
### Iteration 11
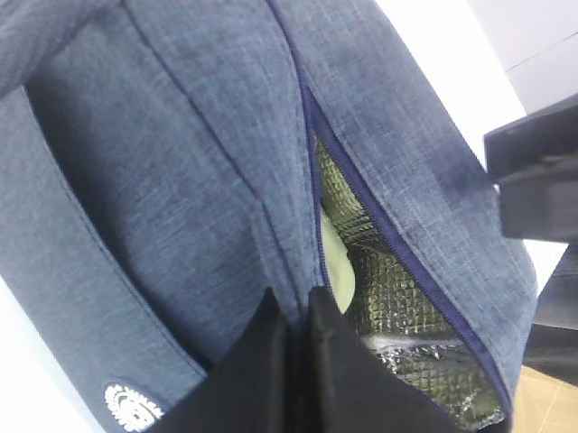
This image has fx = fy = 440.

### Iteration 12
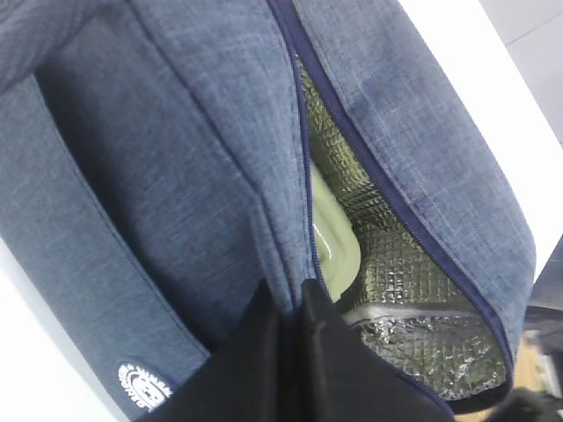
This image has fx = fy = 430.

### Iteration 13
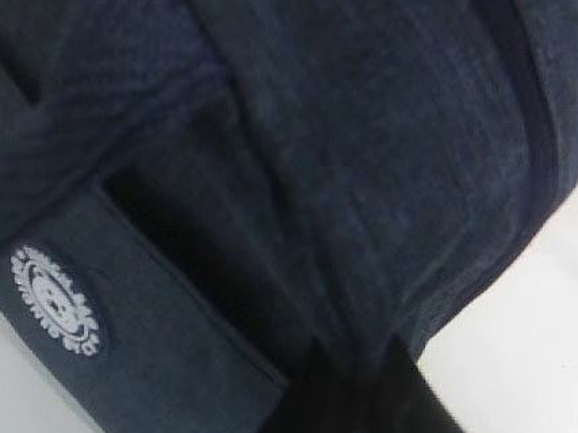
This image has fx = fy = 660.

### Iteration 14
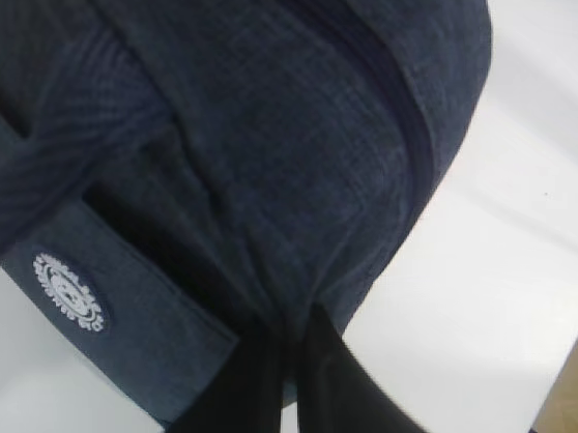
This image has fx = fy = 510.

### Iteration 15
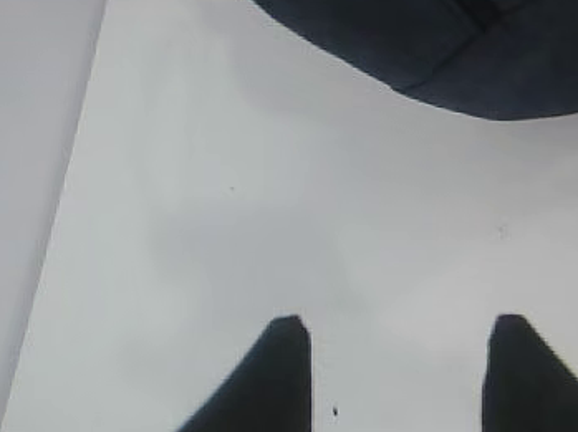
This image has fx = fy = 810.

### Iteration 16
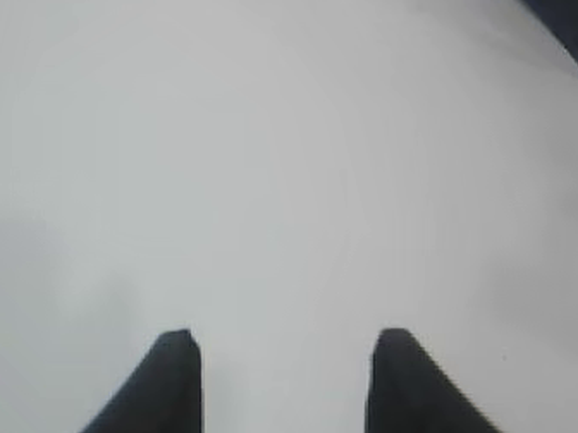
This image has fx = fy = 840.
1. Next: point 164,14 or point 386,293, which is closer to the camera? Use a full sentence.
Out of point 164,14 and point 386,293, closest to the camera is point 386,293.
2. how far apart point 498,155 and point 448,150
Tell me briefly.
The Euclidean distance from point 498,155 to point 448,150 measures 1.0 inches.
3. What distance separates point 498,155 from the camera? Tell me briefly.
The depth of point 498,155 is 17.0 inches.
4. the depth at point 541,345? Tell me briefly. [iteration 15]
Measured from the camera, point 541,345 is 4.0 inches away.
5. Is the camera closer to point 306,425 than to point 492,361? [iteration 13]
yes
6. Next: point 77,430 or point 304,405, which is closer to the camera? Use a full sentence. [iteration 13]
Between point 304,405 and point 77,430, the nearer to the camera turns out to be point 304,405.
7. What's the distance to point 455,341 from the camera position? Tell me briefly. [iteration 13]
The camera sees point 455,341 at a depth of 10.6 inches.
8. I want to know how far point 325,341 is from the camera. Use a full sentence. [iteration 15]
Seen from the camera, point 325,341 lies at a depth of 15.0 inches.
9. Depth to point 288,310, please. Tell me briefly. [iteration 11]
The camera's distance to point 288,310 comes out to 3.9 inches.
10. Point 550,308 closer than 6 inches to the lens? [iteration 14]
no
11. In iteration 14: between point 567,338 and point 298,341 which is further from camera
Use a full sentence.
From the camera's viewpoint, the farther of point 567,338 and point 298,341 is point 567,338.
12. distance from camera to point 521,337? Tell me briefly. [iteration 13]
The camera is separated from point 521,337 by 11.0 inches.
